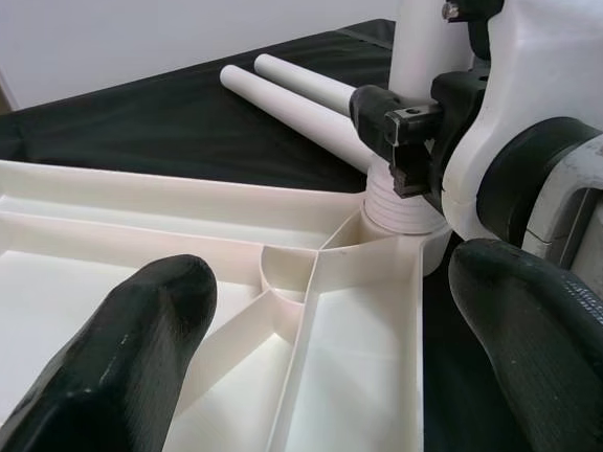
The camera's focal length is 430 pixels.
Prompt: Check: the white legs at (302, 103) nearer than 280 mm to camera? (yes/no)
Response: no

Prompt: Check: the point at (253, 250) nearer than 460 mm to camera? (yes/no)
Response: yes

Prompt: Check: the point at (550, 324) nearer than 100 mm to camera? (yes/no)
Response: yes

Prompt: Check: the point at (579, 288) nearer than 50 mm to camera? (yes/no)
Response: no

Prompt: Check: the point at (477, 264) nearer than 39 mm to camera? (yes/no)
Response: no

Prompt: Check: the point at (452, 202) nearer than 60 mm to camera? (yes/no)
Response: no

